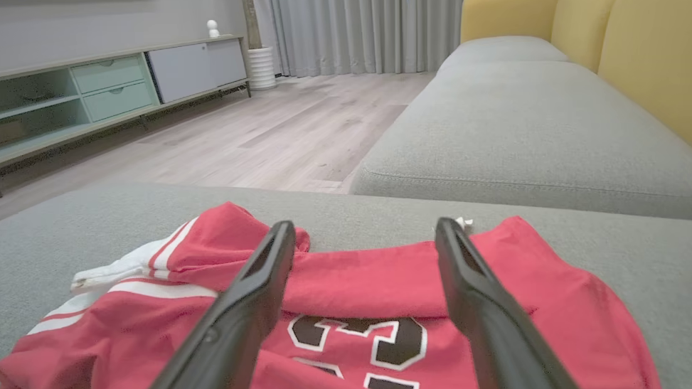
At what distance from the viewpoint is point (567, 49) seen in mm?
1615

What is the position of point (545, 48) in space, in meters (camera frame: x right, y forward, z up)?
(0.973, 1.676, 0.717)

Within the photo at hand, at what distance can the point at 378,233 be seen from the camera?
0.337 meters

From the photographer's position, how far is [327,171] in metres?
1.446

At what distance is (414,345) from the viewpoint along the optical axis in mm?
203

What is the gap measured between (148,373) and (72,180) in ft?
6.138

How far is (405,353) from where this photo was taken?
201 mm

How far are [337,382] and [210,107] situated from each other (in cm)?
297.3

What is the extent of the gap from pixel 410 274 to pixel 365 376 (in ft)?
0.254

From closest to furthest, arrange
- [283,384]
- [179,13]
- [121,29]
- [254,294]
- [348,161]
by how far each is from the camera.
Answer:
1. [254,294]
2. [283,384]
3. [348,161]
4. [121,29]
5. [179,13]

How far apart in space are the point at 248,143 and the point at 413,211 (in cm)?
166.3

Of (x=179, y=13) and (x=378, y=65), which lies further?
(x=378, y=65)

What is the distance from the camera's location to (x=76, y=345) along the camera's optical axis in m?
0.195

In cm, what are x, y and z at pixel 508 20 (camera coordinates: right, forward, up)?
(107.6, 228.2, 114.8)

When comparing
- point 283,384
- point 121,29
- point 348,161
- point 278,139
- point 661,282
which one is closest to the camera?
point 283,384

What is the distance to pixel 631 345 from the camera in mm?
189

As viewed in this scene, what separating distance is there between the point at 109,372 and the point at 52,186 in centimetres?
187.4

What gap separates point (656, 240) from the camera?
0.963 feet

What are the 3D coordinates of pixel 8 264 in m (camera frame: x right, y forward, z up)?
(-0.352, 0.364, -0.073)

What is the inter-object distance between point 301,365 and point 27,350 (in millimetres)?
178

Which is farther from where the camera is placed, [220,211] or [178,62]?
[178,62]

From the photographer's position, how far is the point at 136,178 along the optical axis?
158.9 cm

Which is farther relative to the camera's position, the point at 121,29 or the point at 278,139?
the point at 121,29
